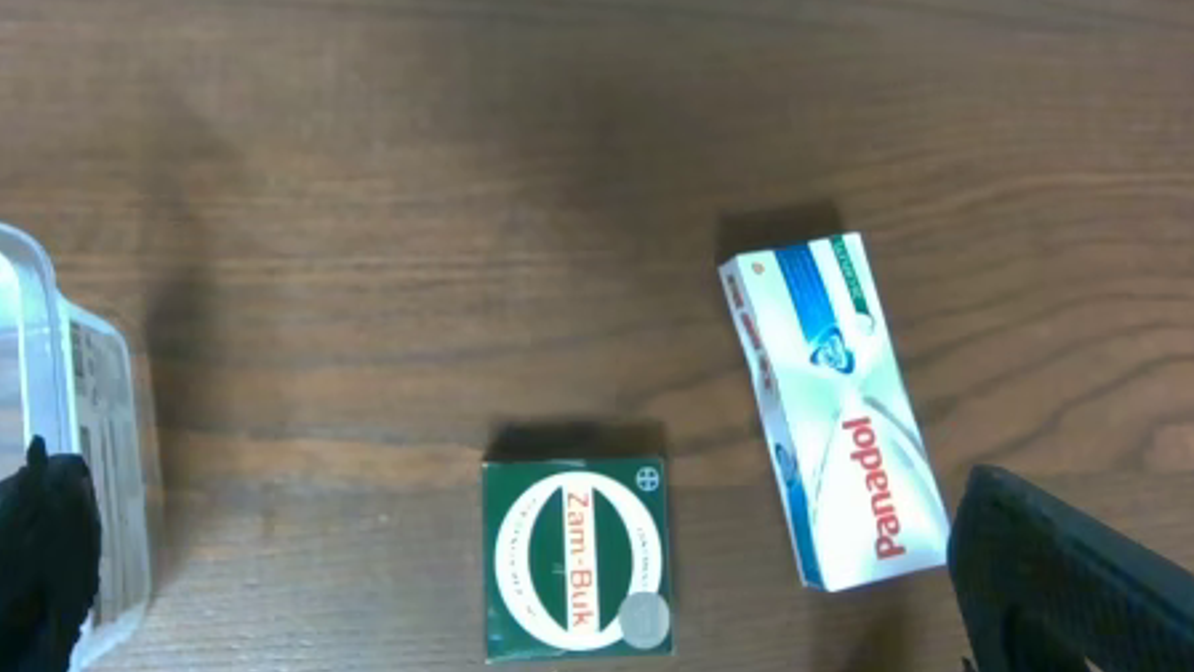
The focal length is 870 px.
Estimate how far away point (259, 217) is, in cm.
33.4
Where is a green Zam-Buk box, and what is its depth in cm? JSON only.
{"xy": [574, 513], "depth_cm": 29.0}
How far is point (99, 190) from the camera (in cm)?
33.1
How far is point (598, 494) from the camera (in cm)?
29.2
